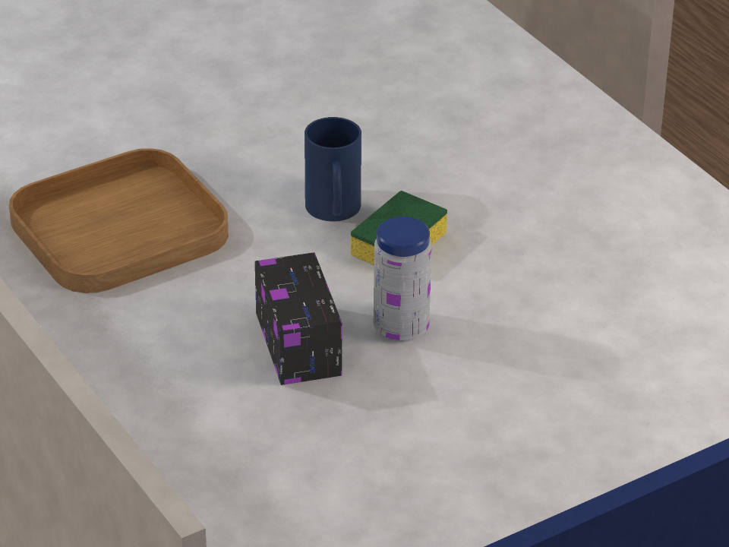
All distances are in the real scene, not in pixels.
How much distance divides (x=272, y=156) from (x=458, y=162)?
0.235 metres

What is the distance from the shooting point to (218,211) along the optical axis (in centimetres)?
286.3

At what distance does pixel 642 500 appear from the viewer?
202.8 cm

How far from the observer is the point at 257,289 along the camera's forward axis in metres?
2.691

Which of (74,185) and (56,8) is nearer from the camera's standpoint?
(74,185)

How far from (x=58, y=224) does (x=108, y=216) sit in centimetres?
6.2

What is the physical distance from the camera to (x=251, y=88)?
10.199ft

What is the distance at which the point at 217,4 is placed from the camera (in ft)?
10.755

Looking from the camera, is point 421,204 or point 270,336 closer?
point 270,336

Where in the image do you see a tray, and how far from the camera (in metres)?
(118, 219), 2.869 metres

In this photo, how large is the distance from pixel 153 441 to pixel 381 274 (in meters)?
0.319

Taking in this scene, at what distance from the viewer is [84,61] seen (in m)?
3.157

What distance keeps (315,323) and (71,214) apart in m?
0.435

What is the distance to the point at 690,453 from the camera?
2545 millimetres

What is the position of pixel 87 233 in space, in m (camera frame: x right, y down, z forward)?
(-0.335, -0.048, 2.846)

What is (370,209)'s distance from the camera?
2896 mm

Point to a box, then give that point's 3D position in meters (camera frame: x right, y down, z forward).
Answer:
[298,318], at (-0.073, 0.050, 2.599)

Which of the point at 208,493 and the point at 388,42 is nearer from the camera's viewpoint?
the point at 208,493

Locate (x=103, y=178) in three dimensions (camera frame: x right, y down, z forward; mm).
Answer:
(-325, -118, 2937)
